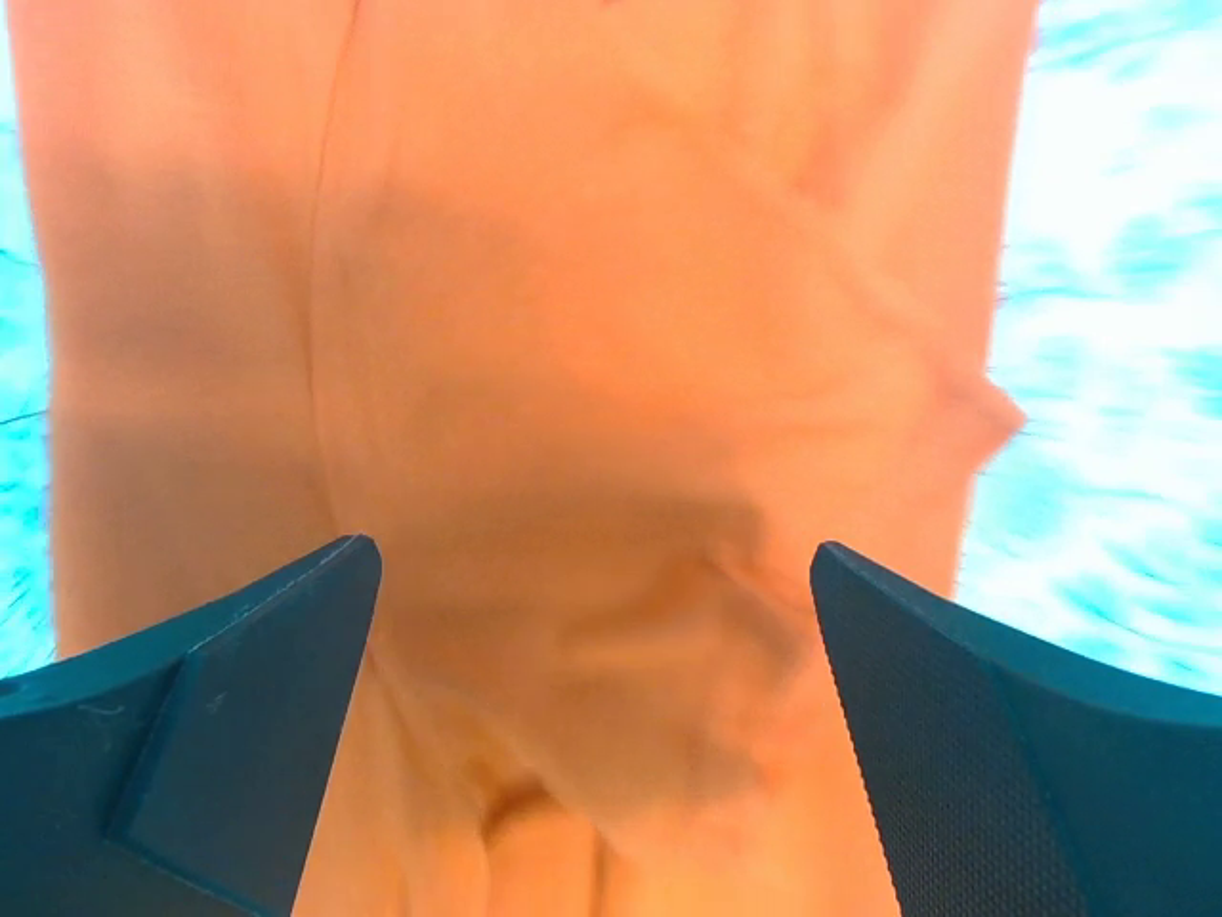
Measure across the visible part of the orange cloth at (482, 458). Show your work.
Real size ≈ 23.0 cm
Endpoints: (54, 458), (984, 458)
Apparent size = 984 - 54 = 930 px
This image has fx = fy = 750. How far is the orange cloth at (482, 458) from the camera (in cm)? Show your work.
Depth = focal length × real size / apparent size = 750 × 23.0 / 930 = 18.5 cm
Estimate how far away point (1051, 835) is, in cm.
7.1
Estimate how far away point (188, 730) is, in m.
0.082
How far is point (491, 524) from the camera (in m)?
0.183
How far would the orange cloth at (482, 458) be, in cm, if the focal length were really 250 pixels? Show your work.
Depth = focal length × real size / apparent size = 250 × 23.0 / 930 = 6.2 cm
